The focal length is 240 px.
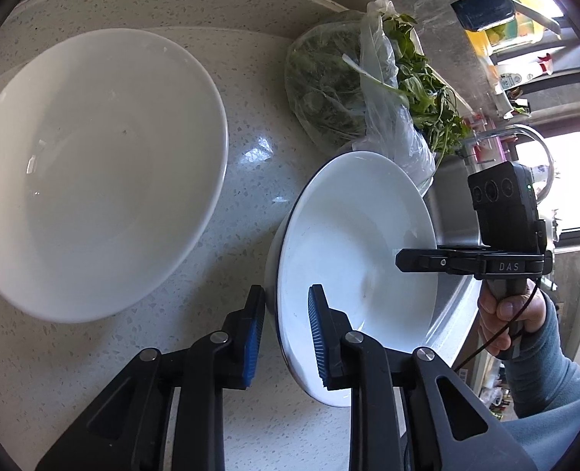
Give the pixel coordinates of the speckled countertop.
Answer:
(256,148)

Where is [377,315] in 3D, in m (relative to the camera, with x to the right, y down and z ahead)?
(0.069, 0.063, 0.170)

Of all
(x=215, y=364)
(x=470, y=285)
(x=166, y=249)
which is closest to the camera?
(x=215, y=364)

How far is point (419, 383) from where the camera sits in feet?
0.179

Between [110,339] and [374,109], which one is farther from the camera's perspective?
[374,109]

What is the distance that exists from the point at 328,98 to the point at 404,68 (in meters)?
0.086

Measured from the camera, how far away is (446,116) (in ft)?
0.667

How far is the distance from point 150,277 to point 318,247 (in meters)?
0.098

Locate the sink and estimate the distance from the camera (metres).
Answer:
[450,225], 0.729 metres

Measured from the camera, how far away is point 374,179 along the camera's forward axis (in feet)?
0.545

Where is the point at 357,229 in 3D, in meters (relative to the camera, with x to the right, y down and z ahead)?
(0.050, -0.005, 0.168)

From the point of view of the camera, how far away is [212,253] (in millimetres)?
146

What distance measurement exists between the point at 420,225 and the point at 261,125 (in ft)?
0.540

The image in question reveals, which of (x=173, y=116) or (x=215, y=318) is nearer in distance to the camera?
(x=173, y=116)

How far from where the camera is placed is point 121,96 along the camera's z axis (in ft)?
0.257

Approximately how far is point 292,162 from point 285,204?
0.039m

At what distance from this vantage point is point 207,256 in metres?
0.144

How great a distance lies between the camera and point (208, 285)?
0.142 m

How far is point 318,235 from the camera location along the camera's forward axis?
146 millimetres
